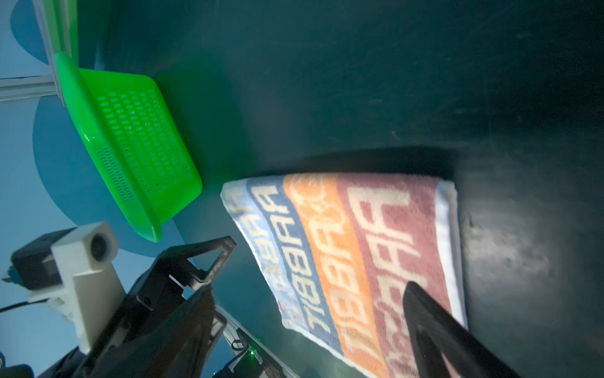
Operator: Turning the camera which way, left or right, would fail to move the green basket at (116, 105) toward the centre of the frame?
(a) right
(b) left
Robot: a
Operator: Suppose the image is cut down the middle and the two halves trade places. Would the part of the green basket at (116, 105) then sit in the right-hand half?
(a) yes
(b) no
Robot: a
